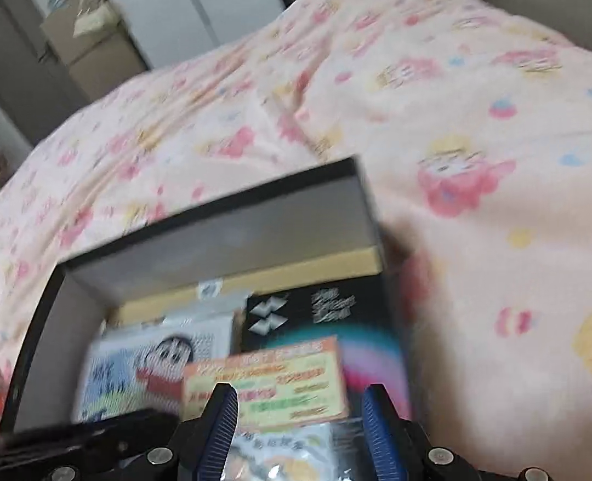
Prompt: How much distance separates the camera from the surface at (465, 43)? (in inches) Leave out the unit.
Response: 14.5

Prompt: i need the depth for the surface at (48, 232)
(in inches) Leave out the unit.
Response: 19.9

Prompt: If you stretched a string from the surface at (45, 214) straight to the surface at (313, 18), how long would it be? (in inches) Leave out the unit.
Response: 30.7

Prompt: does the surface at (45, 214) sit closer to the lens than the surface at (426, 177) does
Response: No

